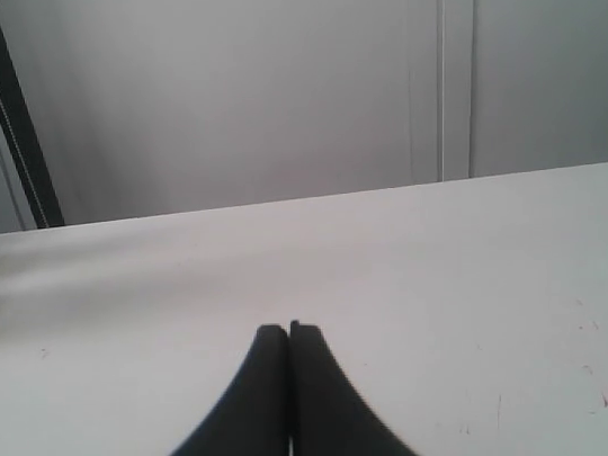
Tell me the distance from the viewpoint to point [333, 436]. Answer: I'd estimate 76 mm.
between point [562, 197] and point [303, 155] which is further from camera Answer: That's point [303, 155].
please estimate depth for point [169, 200] Answer: 1104 mm from the camera.
Compute the norm of the vector from point [303, 155] to point [336, 3]. Answer: Looks like 276 mm.
